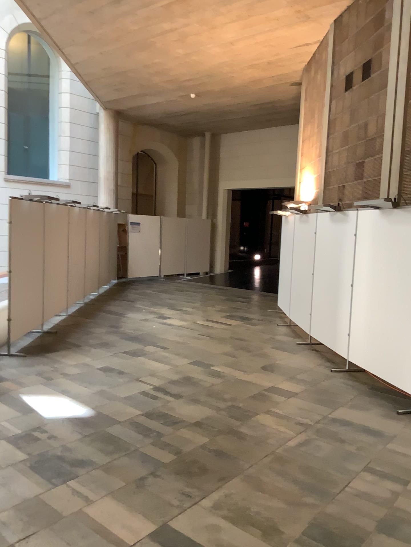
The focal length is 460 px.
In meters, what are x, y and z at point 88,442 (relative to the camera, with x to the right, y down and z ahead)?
(-0.88, 1.32, 3.47)

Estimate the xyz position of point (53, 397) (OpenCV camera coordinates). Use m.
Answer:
(-1.41, 1.21, 4.28)

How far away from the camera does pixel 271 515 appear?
8.87 feet

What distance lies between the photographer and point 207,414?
405 centimetres

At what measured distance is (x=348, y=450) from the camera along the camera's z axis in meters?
3.50

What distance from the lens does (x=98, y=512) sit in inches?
104

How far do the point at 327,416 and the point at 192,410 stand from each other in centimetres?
121

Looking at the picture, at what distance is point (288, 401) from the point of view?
4422mm

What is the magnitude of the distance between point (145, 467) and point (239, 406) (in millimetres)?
1349

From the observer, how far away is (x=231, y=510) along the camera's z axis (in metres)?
2.73

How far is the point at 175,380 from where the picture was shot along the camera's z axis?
4852 millimetres

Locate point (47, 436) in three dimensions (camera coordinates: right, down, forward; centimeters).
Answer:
(-122, 130, 354)

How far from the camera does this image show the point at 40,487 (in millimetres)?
2869

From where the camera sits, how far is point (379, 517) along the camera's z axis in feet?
8.90
